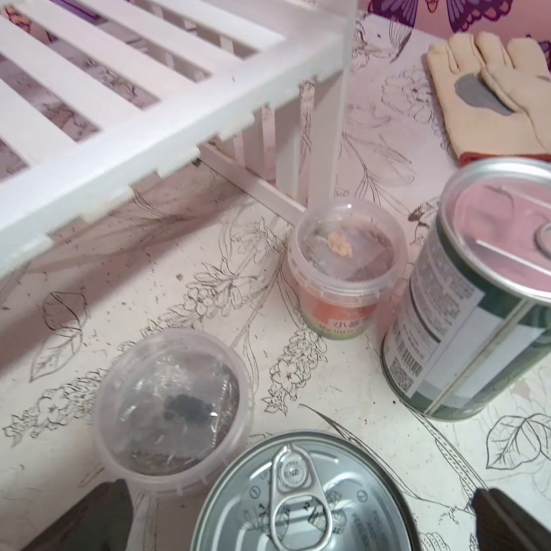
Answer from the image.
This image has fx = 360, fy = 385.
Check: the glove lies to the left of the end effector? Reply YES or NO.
NO.
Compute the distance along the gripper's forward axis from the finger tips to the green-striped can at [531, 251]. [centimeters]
About 6.9 centimetres.
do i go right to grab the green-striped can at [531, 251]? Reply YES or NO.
YES.
